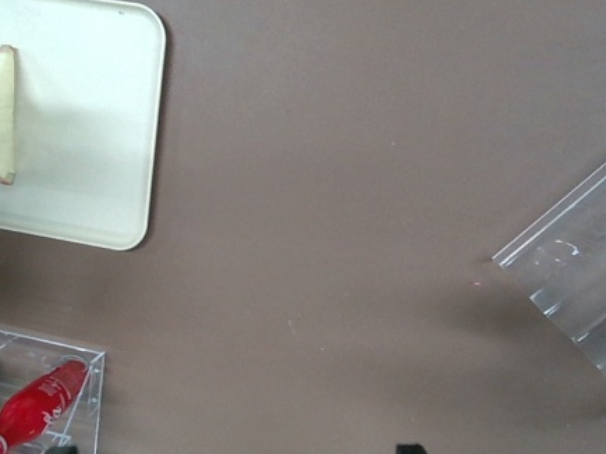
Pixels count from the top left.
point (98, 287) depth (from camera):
62cm
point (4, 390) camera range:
65cm
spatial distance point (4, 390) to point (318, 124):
49cm
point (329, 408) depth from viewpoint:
64cm
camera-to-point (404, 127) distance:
58cm
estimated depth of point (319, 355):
63cm
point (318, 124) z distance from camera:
58cm
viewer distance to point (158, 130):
59cm
